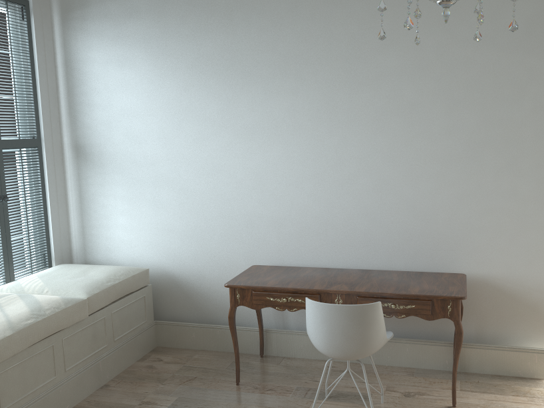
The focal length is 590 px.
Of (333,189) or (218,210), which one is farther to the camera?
(218,210)

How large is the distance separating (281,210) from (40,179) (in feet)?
5.85

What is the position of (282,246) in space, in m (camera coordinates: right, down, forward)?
(0.08, 0.30, 4.15)

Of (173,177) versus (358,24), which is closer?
(358,24)

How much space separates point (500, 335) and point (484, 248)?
1.94 feet

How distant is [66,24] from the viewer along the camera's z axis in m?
4.45

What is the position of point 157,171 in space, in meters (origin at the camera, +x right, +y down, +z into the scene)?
(-0.84, -0.24, 4.38)

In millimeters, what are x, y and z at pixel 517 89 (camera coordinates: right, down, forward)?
(1492, -699, 3555)

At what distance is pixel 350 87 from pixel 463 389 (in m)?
2.03

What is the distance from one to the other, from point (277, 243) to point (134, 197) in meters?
1.16

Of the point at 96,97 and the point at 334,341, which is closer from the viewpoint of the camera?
the point at 334,341

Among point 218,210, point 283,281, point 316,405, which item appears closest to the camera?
point 316,405

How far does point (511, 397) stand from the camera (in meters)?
3.41

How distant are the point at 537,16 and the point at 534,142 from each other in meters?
0.74

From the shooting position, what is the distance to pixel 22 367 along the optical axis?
10.3 feet

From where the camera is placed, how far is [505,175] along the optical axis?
3636mm

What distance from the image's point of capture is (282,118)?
403 centimetres

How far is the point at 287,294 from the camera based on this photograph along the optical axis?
351 centimetres

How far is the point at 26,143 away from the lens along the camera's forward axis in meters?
4.23

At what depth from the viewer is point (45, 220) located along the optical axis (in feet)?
14.5

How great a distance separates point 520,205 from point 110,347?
2.79m

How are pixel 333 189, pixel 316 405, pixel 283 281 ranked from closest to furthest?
1. pixel 316 405
2. pixel 283 281
3. pixel 333 189

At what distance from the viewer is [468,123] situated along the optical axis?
12.0 ft
